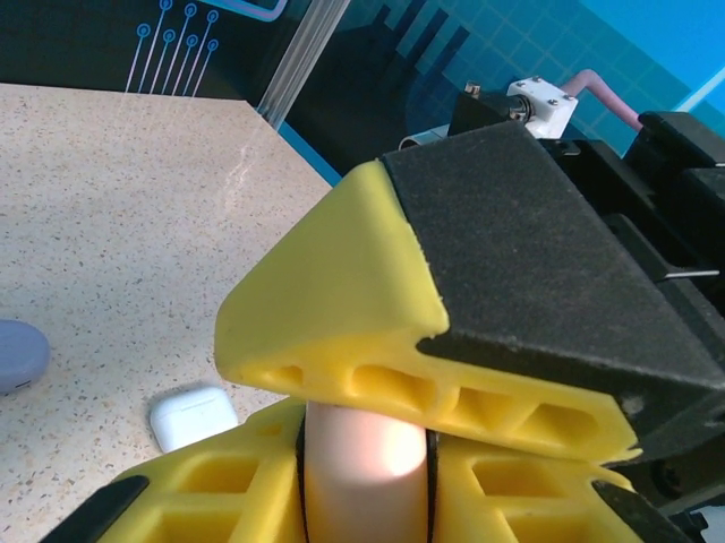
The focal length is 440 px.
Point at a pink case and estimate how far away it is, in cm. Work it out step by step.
Location: (368, 468)
Opposite edges: (304, 472), (427, 472)
Apparent span = 427 - 304 = 123 px
True span ≈ 1.9 cm
Depth = focal length × true span / apparent span = 440 × 1.9 / 123 = 6.8 cm
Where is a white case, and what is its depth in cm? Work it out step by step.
Location: (193, 415)
Opposite edges: (151, 428), (229, 398)
Apparent span = √((229 - 151)² + (428 - 398)²) = 84 px
True span ≈ 5.8 cm
Depth = focal length × true span / apparent span = 440 × 5.8 / 84 = 30.4 cm
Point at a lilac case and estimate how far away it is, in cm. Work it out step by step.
Location: (17, 352)
Opposite edges: (25, 322), (25, 386)
Apparent span = 386 - 322 = 64 px
True span ≈ 4.3 cm
Depth = focal length × true span / apparent span = 440 × 4.3 / 64 = 29.6 cm
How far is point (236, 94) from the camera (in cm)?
73.9
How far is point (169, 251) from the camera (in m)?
0.44
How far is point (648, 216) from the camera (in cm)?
8.0
